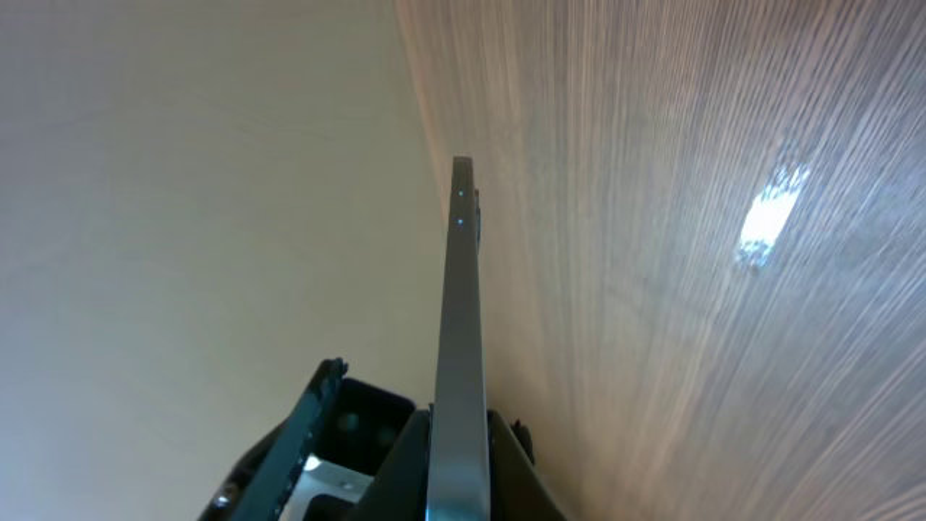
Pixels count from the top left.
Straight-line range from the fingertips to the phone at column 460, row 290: 2.9 cm.
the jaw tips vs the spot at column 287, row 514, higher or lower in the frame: Higher.
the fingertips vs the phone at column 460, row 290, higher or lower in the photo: Lower.
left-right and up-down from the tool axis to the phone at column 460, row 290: Right: 0.1 cm and up: 2.3 cm.
